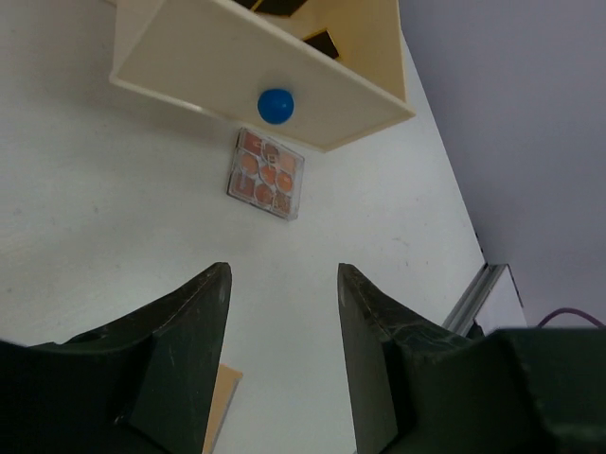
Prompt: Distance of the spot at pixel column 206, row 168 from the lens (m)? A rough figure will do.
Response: The distance between the lens and the spot at pixel column 206, row 168 is 0.30 m.

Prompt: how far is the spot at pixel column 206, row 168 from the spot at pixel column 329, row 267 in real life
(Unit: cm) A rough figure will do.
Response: In the real scene, the spot at pixel column 329, row 267 and the spot at pixel column 206, row 168 are separated by 16 cm, point to point.

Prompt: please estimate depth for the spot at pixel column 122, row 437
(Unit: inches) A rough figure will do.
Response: In camera coordinates, the spot at pixel column 122, row 437 has a depth of 3 in.

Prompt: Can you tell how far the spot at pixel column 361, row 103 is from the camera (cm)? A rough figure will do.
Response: Relative to the camera, the spot at pixel column 361, row 103 sits at a depth of 21 cm.

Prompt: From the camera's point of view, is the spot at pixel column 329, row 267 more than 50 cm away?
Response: No.

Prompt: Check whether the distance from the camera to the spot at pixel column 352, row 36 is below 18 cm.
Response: No.

